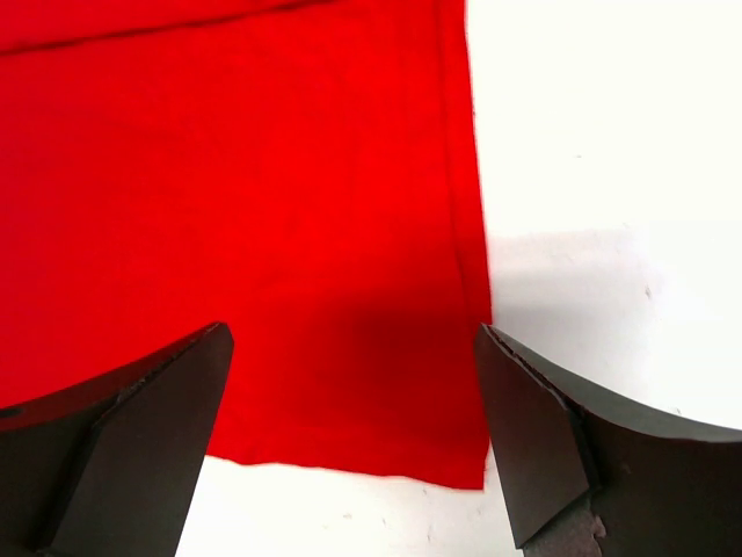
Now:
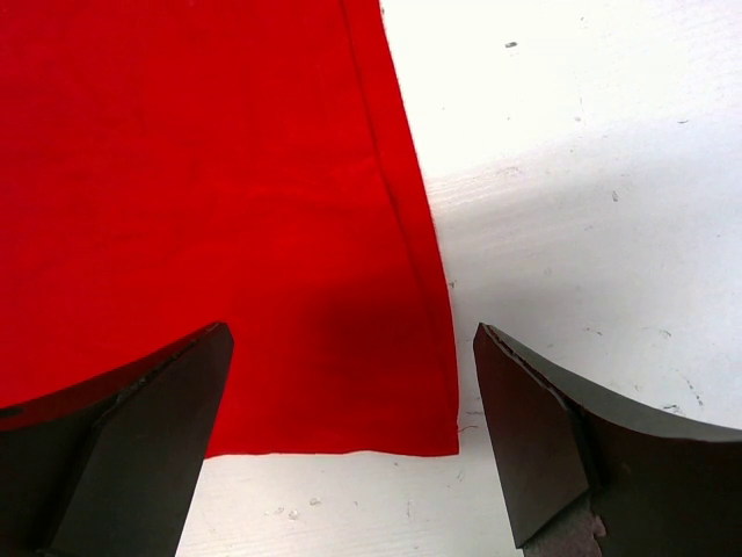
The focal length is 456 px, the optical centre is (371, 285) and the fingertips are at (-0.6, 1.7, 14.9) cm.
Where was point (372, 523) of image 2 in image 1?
[395, 541]
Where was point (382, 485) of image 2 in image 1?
[409, 508]
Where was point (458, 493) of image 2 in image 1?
[476, 526]
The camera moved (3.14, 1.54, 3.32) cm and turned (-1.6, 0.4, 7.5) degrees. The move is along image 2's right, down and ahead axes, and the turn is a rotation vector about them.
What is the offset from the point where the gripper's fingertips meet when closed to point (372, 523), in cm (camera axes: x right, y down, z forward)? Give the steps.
Same point in image 1: (395, 541)
Lens distortion: small
With the camera's turn undone = (395, 541) rotated by (1.6, -0.4, -7.5) degrees = (423, 519)
Shift in x = 423 − 372 = 51 px
Pixels from centre = 423 − 371 = 52 px
Depth = (focal length × move right − pixels from centre × move ahead) ÷ shift = (456 × 3.14 − 52 × 3.32) ÷ 51 = (1431.84 − 172.64) ÷ 51 = 1259.2 ÷ 51 = 24.7 cm
Right of the camera = (x − centre x) × depth ÷ focal length = (372 − 371) × 24.7 ÷ 456 = 0.1 cm
Down from the camera = (y − centre y) × depth ÷ focal length = (523 − 285) × 24.7 ÷ 456 = 12.9 cm
From the fingertips = (right, down, depth) − fingertips = (0.1, 12.9, 24.7) − (-0.6, 1.7, 14.9) = (0.7, 11.2, 9.8) cm
Between the fingers? no
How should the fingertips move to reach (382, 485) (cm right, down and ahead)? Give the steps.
Same point in image 1: (409, 508)
Lens distortion: small
With the camera's turn undone = (409, 508) rotated by (1.6, -0.4, -7.5) degrees = (433, 486)
Shift in x = 433 − 382 = 51 px
Pixels from centre = 433 − 371 = 62 px
Depth = (focal length × move right − pixels from centre × move ahead) ÷ shift = (456 × 3.14 − 62 × 3.32) ÷ 51 = (1431.84 − 205.84) ÷ 51 = 1226 ÷ 51 = 24.0 cm
Right of the camera = (x − centre x) × depth ÷ focal length = (382 − 371) × 24.0 ÷ 456 = 0.6 cm
Down from the camera = (y − centre y) × depth ÷ focal length = (485 − 285) × 24.0 ÷ 456 = 10.5 cm
From the fingertips = (right, down, depth) − fingertips = (0.6, 10.5, 24.0) − (-0.6, 1.7, 14.9) = (1.2, 8.8, 9.1) cm
Between the fingers? no
